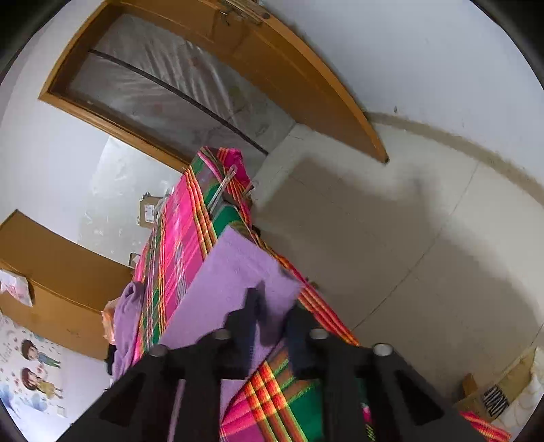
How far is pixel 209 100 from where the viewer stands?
1.314m

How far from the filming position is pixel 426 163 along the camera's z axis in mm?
679

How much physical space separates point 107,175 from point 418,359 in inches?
75.45

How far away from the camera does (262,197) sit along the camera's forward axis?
1.552 metres

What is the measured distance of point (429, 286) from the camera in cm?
54.7

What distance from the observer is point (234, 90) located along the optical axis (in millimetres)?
1329

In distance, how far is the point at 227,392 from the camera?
0.347 feet

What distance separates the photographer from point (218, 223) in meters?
0.212

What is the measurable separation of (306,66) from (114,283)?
1789mm

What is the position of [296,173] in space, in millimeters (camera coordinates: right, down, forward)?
(180, -435, 1351)

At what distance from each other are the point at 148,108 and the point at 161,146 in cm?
38.9

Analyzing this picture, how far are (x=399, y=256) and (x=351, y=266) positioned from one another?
213 millimetres

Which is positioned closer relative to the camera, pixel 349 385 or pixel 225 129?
pixel 349 385

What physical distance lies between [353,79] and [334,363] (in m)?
1.157

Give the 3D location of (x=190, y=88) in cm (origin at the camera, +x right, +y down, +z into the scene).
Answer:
(-60.5, -113.6, 120.1)

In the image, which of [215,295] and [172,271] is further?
[172,271]

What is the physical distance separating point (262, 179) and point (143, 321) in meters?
1.481

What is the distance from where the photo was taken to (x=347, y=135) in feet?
3.126

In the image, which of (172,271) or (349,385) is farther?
(172,271)

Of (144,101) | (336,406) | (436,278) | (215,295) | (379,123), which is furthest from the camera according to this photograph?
(144,101)

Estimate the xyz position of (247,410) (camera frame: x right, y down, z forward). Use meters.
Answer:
(-0.013, 0.102, 0.092)

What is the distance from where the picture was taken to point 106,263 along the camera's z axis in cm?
133.1

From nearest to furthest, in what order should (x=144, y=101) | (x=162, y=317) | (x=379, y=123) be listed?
(x=162, y=317), (x=379, y=123), (x=144, y=101)
